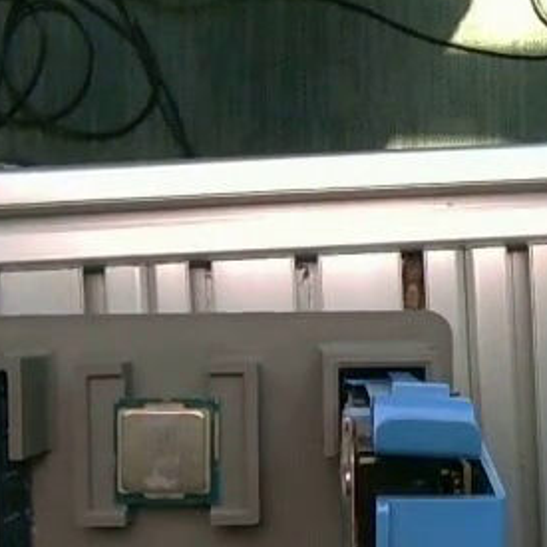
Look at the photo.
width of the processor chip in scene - 0.035 m
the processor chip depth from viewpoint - 0.275 m
